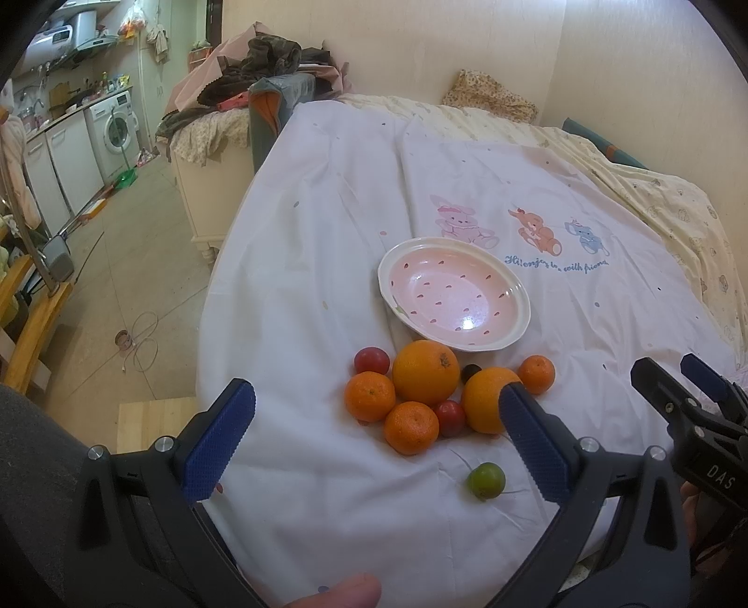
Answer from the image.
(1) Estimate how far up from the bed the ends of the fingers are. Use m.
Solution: 0.117 m.
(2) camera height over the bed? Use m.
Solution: 0.237 m.
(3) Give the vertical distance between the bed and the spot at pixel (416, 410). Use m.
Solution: 0.017 m.
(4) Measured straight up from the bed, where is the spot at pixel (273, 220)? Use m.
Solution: 0.000 m.
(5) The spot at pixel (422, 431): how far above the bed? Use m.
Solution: 0.018 m.
